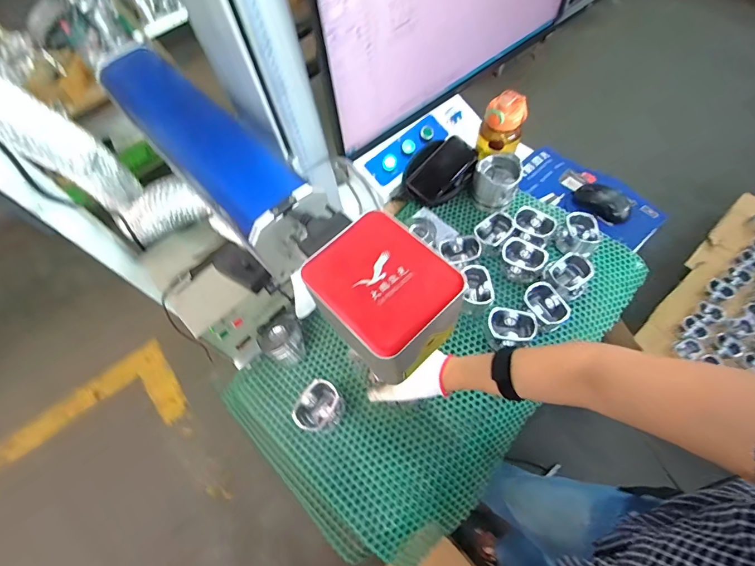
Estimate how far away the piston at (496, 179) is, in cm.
78.5
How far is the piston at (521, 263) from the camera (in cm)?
71.9
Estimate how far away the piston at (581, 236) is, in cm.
73.6
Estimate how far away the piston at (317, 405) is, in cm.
61.8
